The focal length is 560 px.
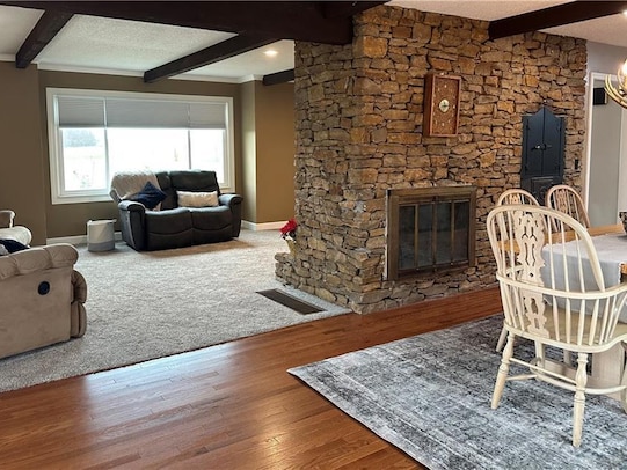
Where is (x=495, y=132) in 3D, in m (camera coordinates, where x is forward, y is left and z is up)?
(4.93, -1.58, 0.89)

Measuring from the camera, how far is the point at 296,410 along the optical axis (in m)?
2.67

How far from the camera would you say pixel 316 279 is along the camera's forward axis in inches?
186

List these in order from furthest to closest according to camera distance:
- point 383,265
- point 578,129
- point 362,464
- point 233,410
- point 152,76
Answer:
point 152,76
point 578,129
point 383,265
point 233,410
point 362,464

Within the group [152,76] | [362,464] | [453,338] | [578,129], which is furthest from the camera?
[152,76]

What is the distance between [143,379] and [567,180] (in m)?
4.43

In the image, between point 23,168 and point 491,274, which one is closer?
point 491,274

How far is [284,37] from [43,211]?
416cm

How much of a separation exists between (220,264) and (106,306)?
1.73 metres

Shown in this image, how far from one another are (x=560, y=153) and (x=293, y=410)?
13.3 ft

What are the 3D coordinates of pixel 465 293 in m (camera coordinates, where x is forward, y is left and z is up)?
(4.87, -1.30, -0.50)

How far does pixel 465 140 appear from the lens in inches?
186

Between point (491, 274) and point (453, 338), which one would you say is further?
point (491, 274)

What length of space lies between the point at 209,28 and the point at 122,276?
2776mm

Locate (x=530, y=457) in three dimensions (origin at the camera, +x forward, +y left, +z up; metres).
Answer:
(2.24, -0.85, -0.88)

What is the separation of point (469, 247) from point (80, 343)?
3152 mm

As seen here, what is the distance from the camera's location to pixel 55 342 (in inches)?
135

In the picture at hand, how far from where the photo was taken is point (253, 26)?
3.77 meters

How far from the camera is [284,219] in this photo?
8770 mm

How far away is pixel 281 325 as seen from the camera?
12.8ft

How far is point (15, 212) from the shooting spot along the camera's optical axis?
640 cm

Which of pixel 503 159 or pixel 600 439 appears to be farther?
pixel 503 159

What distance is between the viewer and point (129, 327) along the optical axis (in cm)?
386
